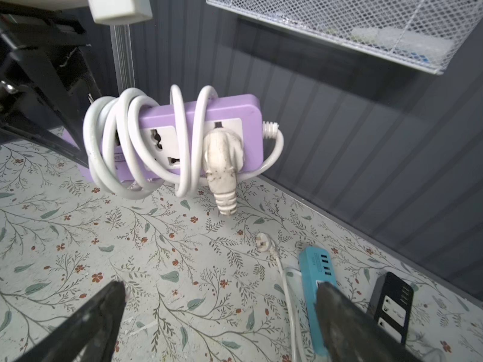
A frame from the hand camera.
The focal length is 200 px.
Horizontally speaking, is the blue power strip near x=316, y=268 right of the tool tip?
Yes

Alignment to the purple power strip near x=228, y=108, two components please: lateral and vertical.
0.3 centimeters to the right / 6.6 centimeters up

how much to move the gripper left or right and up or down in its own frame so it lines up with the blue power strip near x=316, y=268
17.4 centimeters to the right / 22.3 centimeters down

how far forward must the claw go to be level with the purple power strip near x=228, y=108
7.7 centimeters

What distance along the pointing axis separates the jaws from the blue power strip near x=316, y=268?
20.7 centimeters

